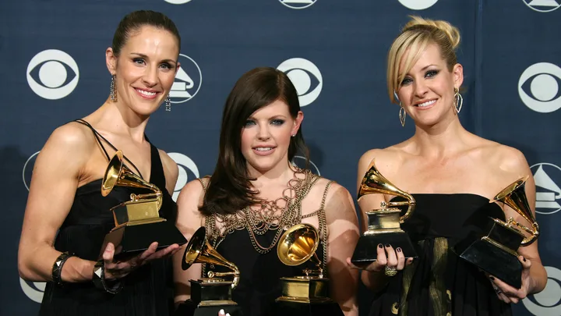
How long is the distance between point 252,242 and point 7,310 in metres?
1.62

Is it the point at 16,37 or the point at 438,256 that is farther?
the point at 16,37

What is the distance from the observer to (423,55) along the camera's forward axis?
2.82 meters

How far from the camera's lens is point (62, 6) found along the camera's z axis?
3.76 m

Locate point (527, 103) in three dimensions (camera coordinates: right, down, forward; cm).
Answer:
(134, -29, 381)

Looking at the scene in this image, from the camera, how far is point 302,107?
3826mm

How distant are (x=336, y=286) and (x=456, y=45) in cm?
112

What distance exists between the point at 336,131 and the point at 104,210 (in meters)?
1.54

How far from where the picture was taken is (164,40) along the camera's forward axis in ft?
9.48

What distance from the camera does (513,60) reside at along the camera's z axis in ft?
12.6

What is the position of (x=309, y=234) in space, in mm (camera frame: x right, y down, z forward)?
(107, 279, 2574)

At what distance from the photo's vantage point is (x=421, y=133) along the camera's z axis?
2.93 m

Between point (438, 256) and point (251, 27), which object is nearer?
point (438, 256)

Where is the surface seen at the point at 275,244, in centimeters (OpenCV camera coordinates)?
(-2, 35, 283)

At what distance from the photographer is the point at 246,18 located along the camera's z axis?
3.84 metres

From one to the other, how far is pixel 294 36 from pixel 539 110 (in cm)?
138

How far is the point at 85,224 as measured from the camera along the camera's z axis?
8.87 feet

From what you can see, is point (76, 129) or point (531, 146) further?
point (531, 146)

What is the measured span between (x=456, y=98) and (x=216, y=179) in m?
1.06

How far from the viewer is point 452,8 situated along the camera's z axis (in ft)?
12.6

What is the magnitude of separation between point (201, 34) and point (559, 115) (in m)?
1.98
